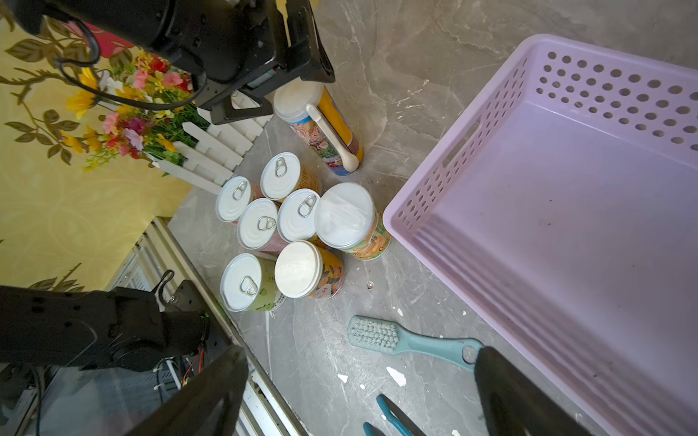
Tell me how far into the scene the spot at [613, 384] sits, measured from the camera. Report lengths in cm. -> 22.3 centimeters.
For this image, determine the depth of the spot at [174, 354]. Report lengths in cm. -> 35.9 centimeters.
Compute the depth of the spot at [472, 39] in camera coordinates. Report lengths in cm. -> 39.0 centimeters.
Could you check which is nearer to the camera, the spot at [116, 315] or the spot at [213, 315]? -> The spot at [116, 315].
How far into the scene is the spot at [550, 137], counting from the camera? Report lengths in cm. -> 30.3 centimeters.
